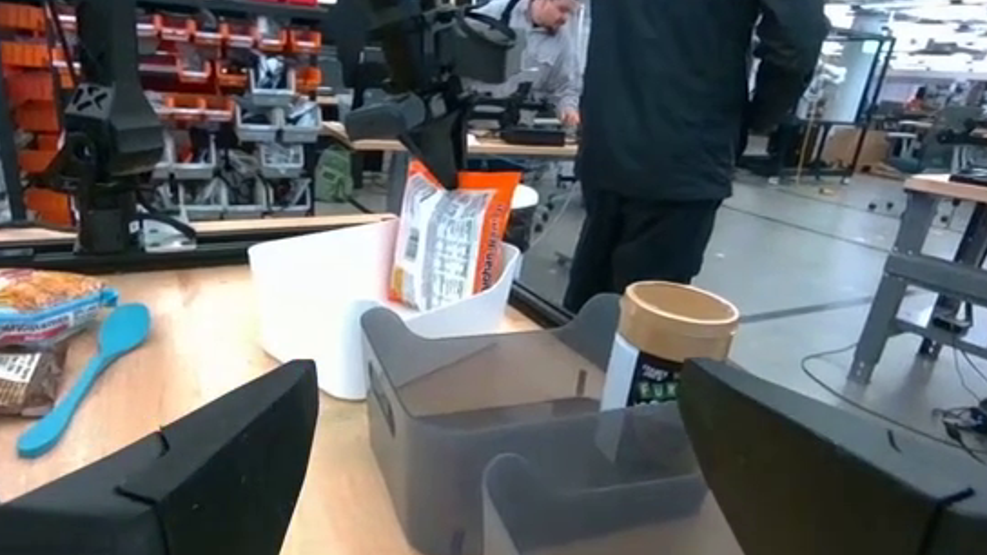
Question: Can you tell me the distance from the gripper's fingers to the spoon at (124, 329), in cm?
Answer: About 43.5 centimeters.

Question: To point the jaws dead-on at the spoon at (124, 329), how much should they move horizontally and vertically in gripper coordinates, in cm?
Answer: To center the spoon at (124, 329) on the tool axis, the gripper moves 25.9 centimeters left and 14.0 centimeters down.

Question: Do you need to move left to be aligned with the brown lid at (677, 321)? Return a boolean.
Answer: false

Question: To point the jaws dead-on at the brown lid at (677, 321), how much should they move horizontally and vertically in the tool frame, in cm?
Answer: Move the gripper 10.7 centimeters right and 6.5 centimeters down.

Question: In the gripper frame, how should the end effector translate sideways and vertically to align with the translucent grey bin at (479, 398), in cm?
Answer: It's 1.7 centimeters right and 16.6 centimeters down.

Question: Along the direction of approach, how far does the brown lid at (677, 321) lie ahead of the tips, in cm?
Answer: I'd say 17.0 centimeters.

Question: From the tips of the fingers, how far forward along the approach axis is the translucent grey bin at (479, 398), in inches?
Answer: Something like 10.3 inches.

